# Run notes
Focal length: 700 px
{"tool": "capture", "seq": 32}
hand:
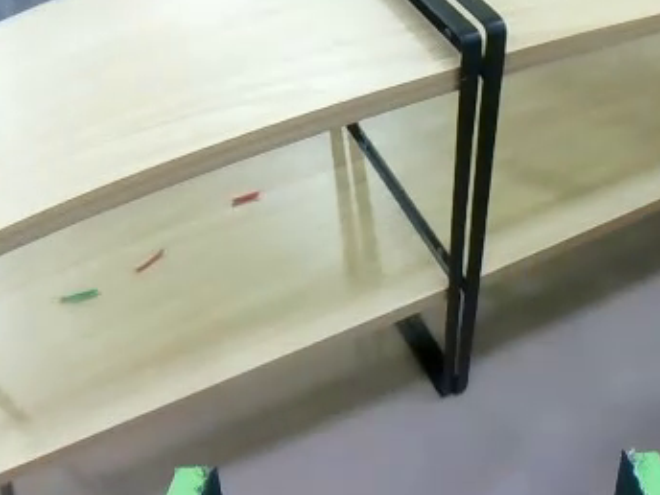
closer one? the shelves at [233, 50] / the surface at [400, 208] the shelves at [233, 50]
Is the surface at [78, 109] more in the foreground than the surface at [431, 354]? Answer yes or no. yes
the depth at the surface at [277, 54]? approximately 33.8 centimetres
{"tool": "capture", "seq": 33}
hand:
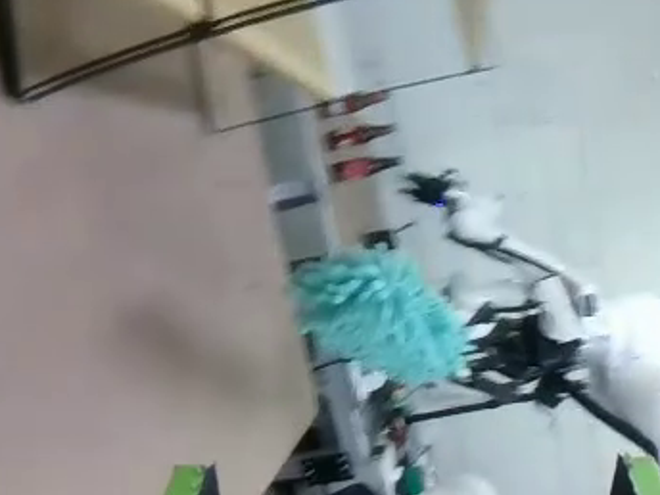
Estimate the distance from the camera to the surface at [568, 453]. approximately 302.2 centimetres
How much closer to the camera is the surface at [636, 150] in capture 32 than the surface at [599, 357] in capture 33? 29.7 centimetres
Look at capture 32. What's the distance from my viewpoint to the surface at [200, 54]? approximately 34.6 centimetres
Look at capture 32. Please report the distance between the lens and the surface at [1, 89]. approximately 35.1 centimetres
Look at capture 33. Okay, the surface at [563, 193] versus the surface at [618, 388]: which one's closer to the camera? the surface at [618, 388]
